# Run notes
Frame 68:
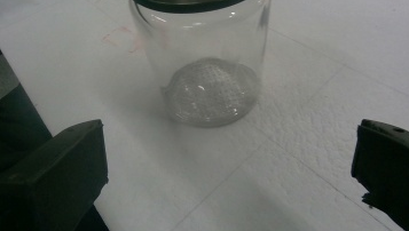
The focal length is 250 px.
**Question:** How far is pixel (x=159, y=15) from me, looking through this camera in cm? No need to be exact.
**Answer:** 11 cm.

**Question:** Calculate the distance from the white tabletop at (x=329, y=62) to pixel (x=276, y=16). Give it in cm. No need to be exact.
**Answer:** 8 cm.

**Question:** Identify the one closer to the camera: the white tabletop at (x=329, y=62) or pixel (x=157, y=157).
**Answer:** Pixel (x=157, y=157).

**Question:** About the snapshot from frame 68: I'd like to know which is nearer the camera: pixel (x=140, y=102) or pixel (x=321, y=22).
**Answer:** Pixel (x=140, y=102).

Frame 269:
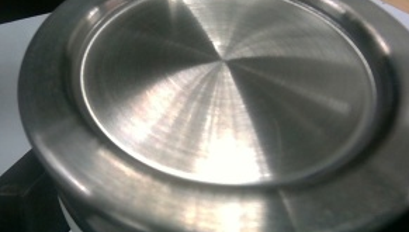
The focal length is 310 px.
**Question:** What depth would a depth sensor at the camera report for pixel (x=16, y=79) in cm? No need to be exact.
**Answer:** 32 cm.

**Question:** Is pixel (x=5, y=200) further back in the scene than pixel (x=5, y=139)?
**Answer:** Nope.

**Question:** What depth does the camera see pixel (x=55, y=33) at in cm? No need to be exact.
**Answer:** 8 cm.

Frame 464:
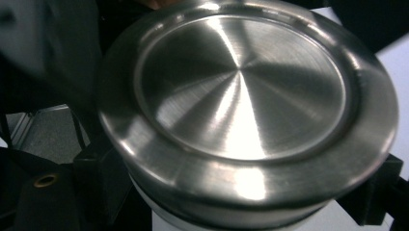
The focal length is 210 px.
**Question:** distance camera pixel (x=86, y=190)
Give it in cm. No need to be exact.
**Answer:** 7 cm.

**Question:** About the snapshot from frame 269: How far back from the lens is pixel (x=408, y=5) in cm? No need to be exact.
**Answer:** 46 cm.

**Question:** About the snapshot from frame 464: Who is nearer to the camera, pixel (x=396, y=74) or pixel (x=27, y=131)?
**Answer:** Pixel (x=396, y=74).

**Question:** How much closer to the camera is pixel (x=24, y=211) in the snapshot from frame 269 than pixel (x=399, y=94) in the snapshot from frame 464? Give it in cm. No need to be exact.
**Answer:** 21 cm.

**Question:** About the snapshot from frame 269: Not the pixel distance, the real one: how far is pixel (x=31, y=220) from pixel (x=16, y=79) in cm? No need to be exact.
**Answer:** 31 cm.

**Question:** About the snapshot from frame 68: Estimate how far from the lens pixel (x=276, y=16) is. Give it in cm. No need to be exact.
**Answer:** 24 cm.

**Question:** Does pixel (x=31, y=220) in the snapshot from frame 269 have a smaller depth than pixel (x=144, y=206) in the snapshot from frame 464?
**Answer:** Yep.

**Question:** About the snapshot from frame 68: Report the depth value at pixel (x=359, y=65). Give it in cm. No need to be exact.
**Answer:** 19 cm.

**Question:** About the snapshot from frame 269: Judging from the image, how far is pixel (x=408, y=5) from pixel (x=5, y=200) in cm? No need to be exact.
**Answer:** 54 cm.

